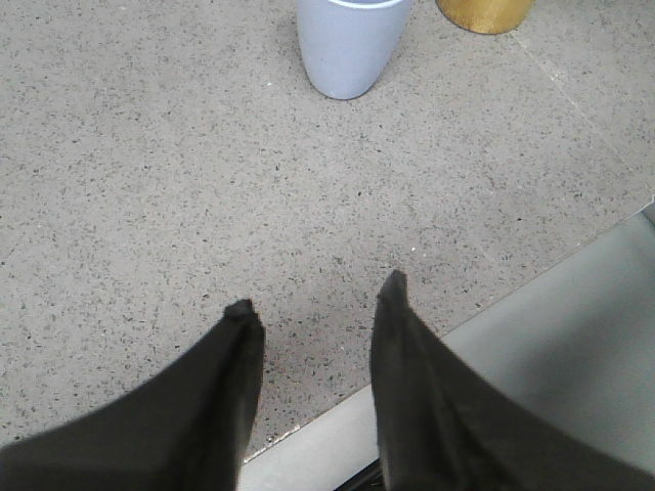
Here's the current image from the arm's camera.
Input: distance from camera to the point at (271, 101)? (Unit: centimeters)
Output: 38.2 cm
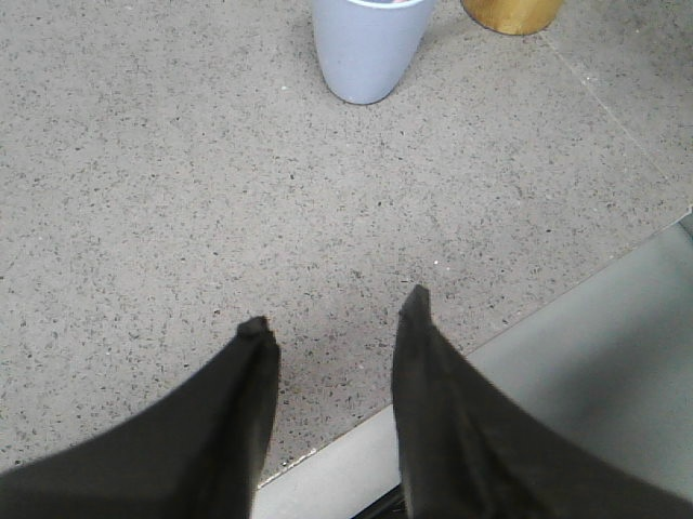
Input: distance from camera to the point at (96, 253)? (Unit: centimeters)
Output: 33.0 cm
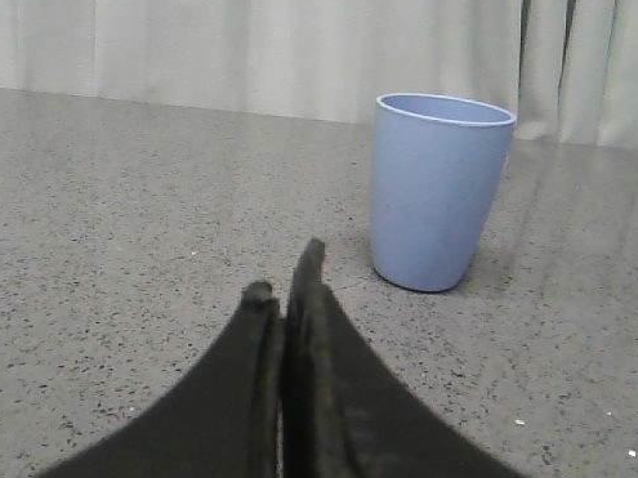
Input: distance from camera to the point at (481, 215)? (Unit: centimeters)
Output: 36.2 cm
